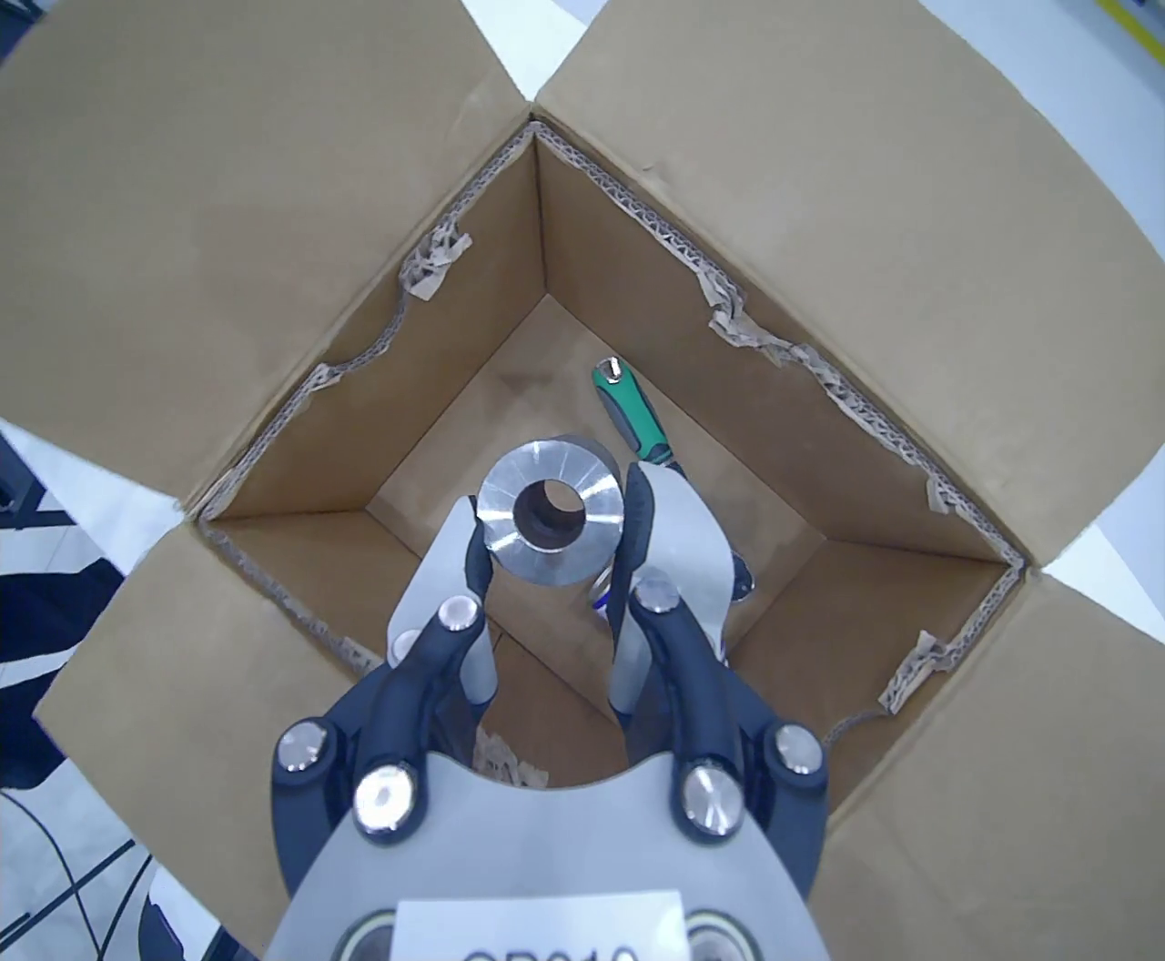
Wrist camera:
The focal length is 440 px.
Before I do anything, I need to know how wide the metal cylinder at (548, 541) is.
3.5 cm
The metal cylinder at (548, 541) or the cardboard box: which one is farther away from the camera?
the cardboard box
